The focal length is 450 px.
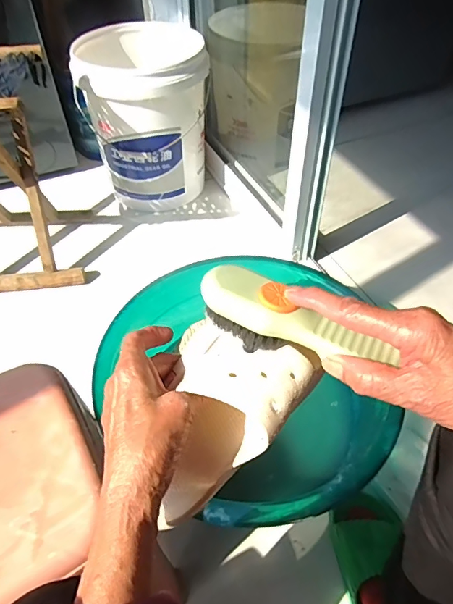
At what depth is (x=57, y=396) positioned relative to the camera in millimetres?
499

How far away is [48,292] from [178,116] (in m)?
0.497

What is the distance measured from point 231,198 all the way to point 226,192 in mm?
24

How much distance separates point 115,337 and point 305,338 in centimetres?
47.5

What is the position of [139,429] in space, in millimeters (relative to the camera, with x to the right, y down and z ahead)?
(-54, 79, 278)

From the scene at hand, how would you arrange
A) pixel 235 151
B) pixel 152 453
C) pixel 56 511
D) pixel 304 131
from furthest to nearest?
1. pixel 235 151
2. pixel 304 131
3. pixel 56 511
4. pixel 152 453

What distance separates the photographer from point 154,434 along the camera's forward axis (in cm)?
27.5

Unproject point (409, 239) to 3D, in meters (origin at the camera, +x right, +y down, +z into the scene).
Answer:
(0.456, -0.156, 1.117)

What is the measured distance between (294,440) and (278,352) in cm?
41.5

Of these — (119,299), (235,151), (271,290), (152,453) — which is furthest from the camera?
(235,151)

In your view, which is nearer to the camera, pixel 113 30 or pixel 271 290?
pixel 271 290

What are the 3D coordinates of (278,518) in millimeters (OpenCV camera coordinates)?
(62, 254, 529)

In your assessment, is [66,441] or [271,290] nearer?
[271,290]

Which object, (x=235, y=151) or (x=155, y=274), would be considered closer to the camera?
(x=155, y=274)

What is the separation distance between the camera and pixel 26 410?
486mm

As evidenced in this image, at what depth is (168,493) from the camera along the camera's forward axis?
33.4 centimetres

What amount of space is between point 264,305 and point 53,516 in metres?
0.301

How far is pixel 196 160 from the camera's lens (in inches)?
46.39

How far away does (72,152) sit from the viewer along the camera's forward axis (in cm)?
130.7

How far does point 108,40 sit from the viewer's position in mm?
1134

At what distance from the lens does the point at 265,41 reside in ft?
3.757

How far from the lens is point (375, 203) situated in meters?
1.203

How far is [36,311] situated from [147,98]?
522 mm
